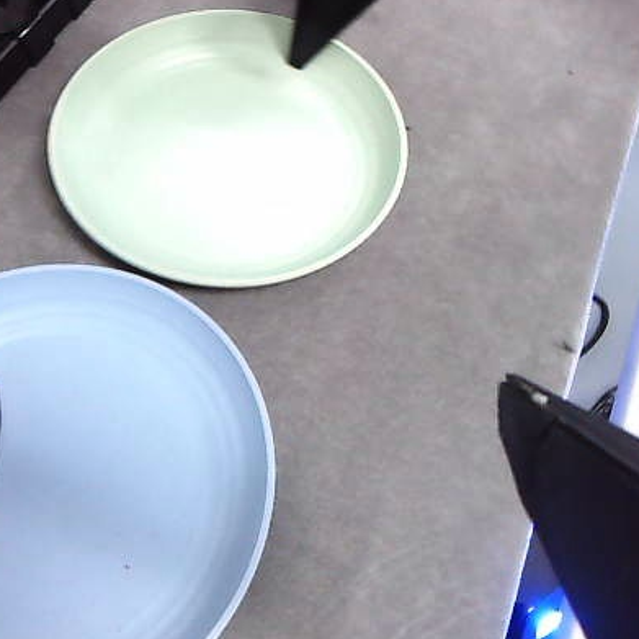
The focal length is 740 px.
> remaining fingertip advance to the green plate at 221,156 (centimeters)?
32 cm or so.
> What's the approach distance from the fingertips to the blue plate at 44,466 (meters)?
0.17 m or so.
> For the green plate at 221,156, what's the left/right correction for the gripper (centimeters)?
2 cm to the left, more or less.
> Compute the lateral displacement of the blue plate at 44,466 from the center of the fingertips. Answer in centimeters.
9 cm to the left, roughly.
